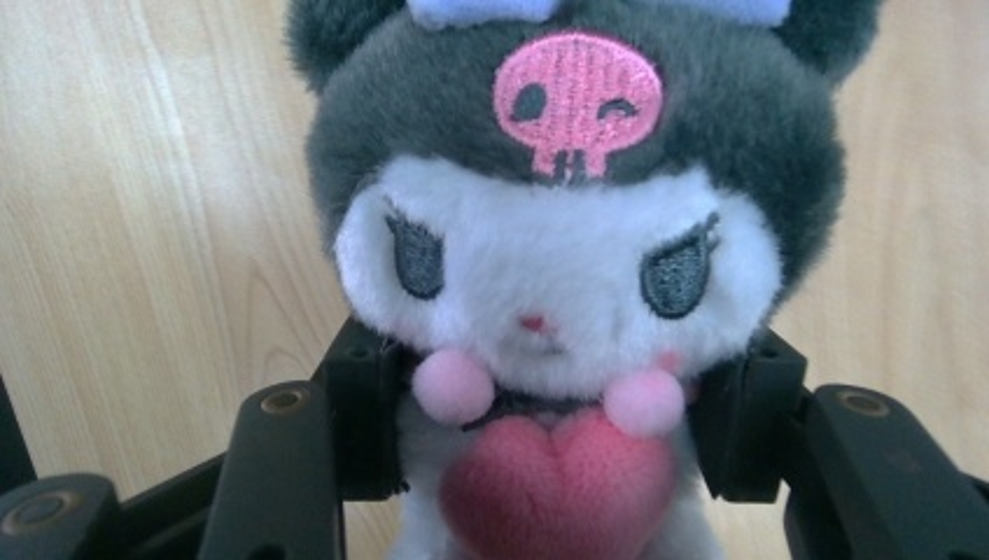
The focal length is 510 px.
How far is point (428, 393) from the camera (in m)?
0.07
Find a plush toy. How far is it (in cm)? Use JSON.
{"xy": [574, 150], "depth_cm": 6.3}
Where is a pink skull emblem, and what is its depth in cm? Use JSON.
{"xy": [579, 87], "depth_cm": 6.1}
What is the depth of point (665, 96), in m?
0.06
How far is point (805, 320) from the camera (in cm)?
17.7
